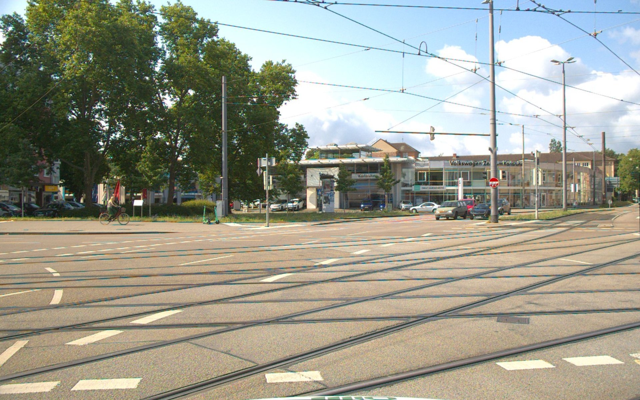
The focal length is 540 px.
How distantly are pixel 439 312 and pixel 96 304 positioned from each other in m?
5.17

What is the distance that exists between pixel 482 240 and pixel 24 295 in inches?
619

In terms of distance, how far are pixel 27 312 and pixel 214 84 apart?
45889 mm

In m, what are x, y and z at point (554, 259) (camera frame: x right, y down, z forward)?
(5.80, 1.50, 13.60)

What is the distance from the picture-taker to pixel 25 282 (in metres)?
10.9

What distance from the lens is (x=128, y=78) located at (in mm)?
43745

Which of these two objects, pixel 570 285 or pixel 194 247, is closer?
pixel 570 285

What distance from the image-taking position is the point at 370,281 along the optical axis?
1017 cm

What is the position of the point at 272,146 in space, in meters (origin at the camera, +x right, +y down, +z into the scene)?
(-5.66, -5.19, 57.79)

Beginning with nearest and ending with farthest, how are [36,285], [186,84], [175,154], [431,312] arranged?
1. [431,312]
2. [36,285]
3. [186,84]
4. [175,154]

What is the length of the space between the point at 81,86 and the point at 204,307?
1700 inches

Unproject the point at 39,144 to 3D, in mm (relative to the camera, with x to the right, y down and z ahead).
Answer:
(-25085, -4382, 47308)

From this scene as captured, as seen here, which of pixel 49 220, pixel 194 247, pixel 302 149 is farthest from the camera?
pixel 302 149

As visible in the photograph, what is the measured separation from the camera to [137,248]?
18.5m

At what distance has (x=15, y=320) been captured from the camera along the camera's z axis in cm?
726

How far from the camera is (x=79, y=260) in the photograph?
49.8 ft

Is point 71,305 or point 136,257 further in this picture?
point 136,257

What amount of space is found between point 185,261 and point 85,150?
4065 centimetres

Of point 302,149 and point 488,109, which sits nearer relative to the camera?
point 488,109

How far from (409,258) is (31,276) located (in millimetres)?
9016

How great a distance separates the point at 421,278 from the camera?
1063 centimetres

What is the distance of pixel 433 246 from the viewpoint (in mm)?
18093

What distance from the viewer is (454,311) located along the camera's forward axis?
7477 millimetres
